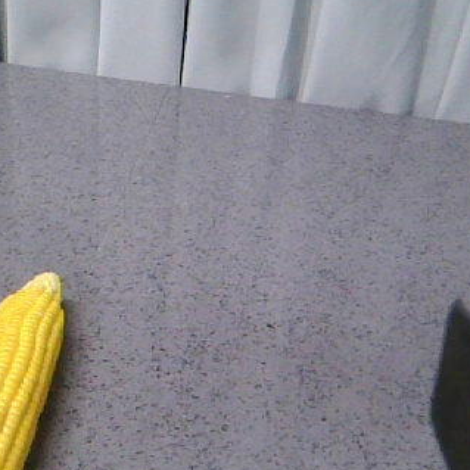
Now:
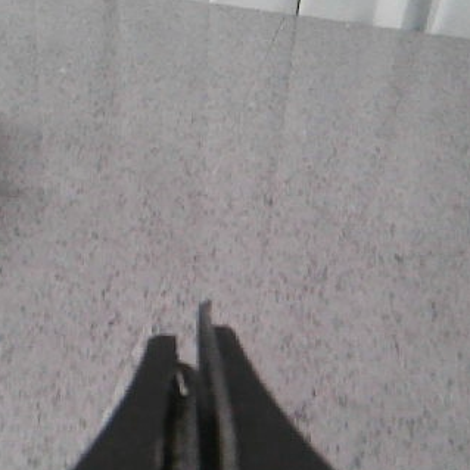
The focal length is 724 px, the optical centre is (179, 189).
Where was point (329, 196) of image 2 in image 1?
[208, 268]
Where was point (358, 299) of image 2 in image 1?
[234, 370]
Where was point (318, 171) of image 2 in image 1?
[199, 243]
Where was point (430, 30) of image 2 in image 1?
[301, 99]
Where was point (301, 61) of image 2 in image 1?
[183, 132]
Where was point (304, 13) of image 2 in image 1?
[186, 85]
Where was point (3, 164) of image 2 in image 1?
out of view
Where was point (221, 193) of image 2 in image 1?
[106, 271]
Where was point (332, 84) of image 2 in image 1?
[212, 155]
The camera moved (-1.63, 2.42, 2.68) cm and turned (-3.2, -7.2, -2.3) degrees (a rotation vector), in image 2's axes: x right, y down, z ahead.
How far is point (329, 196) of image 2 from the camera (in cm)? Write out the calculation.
Same point in image 1: (208, 268)
Lens distortion: small
With the camera's turn undone = (208, 268) rotated by (3.2, 7.2, 2.3) degrees = (297, 231)
Parallax in y = 231 - 196 = 35 px
Pixels from centre = 231 - 189 = 42 px
Depth = (focal length * move down - pixels from centre * move ahead) / parallax = (724 * 2.42 - 42 * 2.68) / 35 = (1752.08 - 112.56) / 35 = 1639.52 / 35 = 46.8 cm
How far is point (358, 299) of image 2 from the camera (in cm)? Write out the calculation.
Same point in image 1: (234, 370)
Lens distortion: small
With the camera's turn undone = (234, 370) rotated by (3.2, 7.2, 2.3) degrees = (319, 334)
Parallax in x = 319 - 358 = -39 px
Pixels from centre = 319 - 179 = 140 px
Depth = (focal length * move right - pixels from centre * move ahead) / parallax = (724 * (-1.63) - 140 * 2.68) / (-39) = (-1180.12 - 375.2) / (-39) = -1555.32 / (-39) = 39.9 cm
